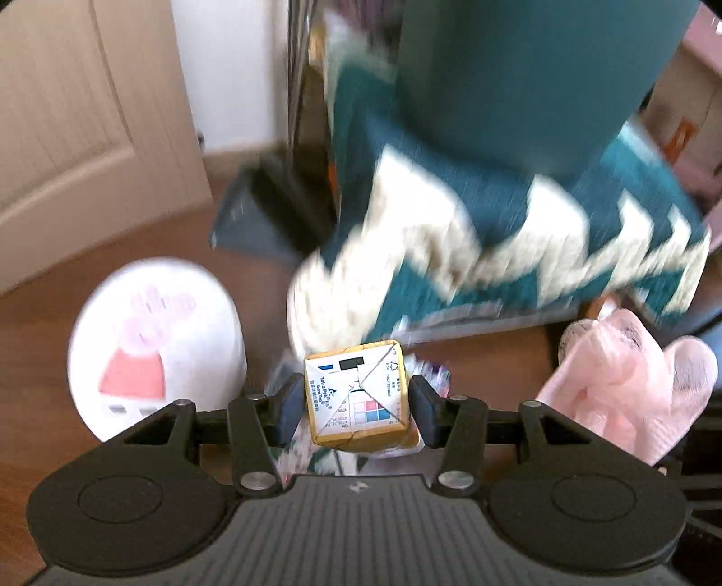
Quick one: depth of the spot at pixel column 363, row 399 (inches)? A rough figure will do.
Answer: 5 in.
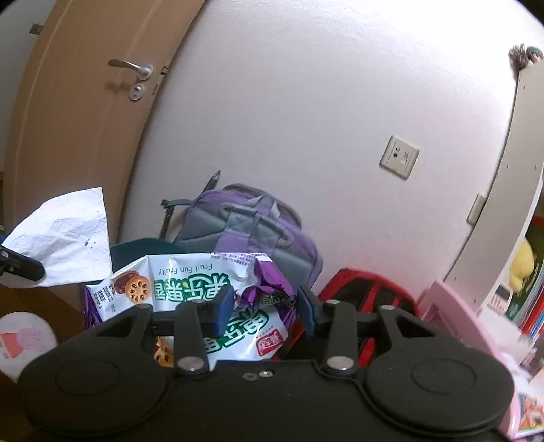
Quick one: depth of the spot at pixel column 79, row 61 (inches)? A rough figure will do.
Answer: 21 in.
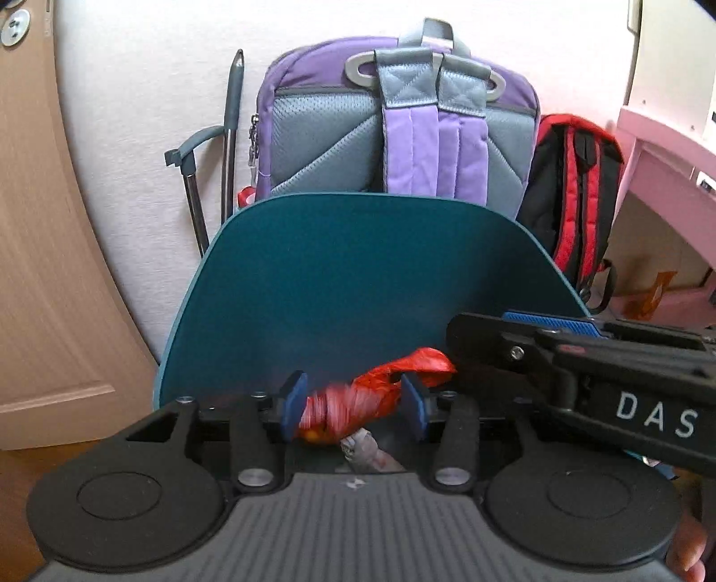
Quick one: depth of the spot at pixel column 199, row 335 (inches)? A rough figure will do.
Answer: 7 in.
